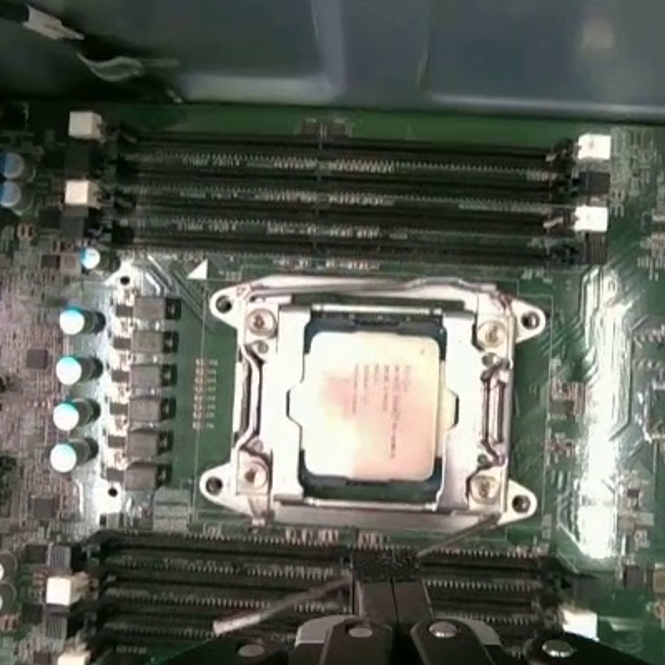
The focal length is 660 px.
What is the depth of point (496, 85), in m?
0.188
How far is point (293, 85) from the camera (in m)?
0.200
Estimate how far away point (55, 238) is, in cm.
20.7
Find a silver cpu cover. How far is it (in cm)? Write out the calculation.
Location: (373, 384)
Edge pixels: (235, 395), (511, 408)
Apparent size = √((511 - 235)² + (408 - 395)²) = 276 px
Actual size ≈ 8.3 cm
Distance = focal length × actual size / apparent size = 660 × 8.3 / 276 = 19.8 cm
